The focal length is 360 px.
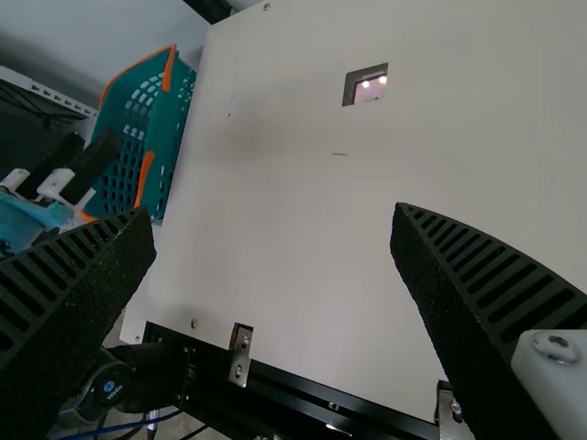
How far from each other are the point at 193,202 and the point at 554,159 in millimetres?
532

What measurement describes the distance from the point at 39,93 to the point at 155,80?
49.0cm

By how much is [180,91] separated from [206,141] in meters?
0.152

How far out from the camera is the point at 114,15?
84.4 centimetres

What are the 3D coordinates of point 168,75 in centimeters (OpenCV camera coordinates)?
(-24.9, -28.5, 70.7)

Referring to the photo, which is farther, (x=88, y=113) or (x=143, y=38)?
(x=88, y=113)

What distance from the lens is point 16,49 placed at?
42.03 inches

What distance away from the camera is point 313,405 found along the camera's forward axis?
430 millimetres

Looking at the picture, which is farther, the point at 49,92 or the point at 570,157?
the point at 49,92

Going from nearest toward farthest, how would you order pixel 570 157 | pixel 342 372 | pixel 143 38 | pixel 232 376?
pixel 570 157 < pixel 342 372 < pixel 232 376 < pixel 143 38

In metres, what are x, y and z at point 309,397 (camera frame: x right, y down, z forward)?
(0.019, 0.216, 0.436)

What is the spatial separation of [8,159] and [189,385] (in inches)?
39.17

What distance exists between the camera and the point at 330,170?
48.1 centimetres

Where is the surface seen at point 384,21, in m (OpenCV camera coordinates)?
(0.122, -0.268, 0.482)

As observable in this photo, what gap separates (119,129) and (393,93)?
0.710 m

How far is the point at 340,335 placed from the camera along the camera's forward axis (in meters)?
0.420

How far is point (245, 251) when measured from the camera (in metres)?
0.543

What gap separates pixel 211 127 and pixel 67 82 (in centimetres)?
90.8

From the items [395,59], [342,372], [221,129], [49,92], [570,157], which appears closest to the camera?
[570,157]

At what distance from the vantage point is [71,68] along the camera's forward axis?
1.132 m

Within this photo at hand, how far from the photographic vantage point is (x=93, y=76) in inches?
45.89

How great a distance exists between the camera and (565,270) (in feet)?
1.011

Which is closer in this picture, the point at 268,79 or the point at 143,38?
the point at 268,79
